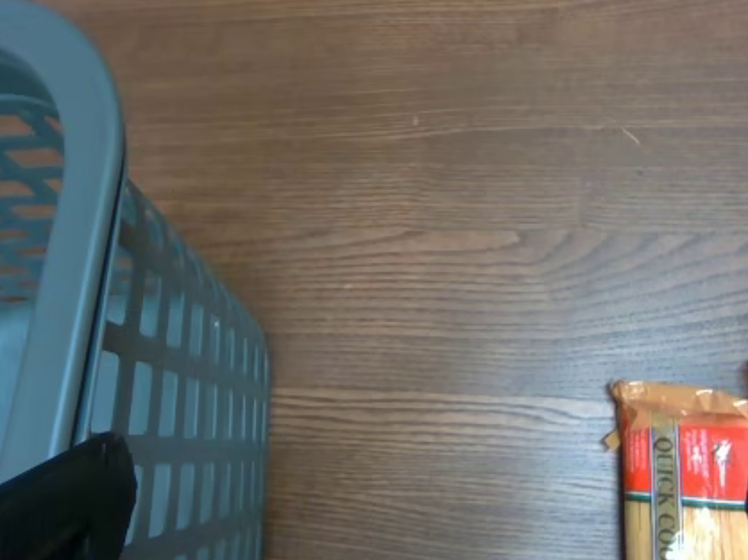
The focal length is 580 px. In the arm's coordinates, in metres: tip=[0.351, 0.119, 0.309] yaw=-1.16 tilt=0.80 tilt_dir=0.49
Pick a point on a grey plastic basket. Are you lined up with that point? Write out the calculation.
Grey plastic basket: pixel (54, 324)
Going straight down, the gripper lands at: (468, 469)
Gap right in the picture ≈ -0.100 m
Gap up in the picture ≈ 0.034 m
Picture right, in the arm's axes = (cos(yaw), sin(yaw)) = (cos(-1.16), sin(-1.16)) = (0.399, -0.917)
Picture up, in the arm's axes = (-sin(yaw), cos(yaw)) = (0.917, 0.399)
Move = gap right × picture right + gap up × picture up = -0.100 × (0.399, -0.917) + 0.034 × (0.917, 0.399) = (-0.009, 0.105) m
New position = tip + move = (0.351, 0.119) + (-0.009, 0.105) = (0.342, 0.224) m
Distance to move = √((-0.009)² + 0.105²) = 0.105 m
Lined up (within 0.02 m)? 0.105 ≥ 0.02, so no
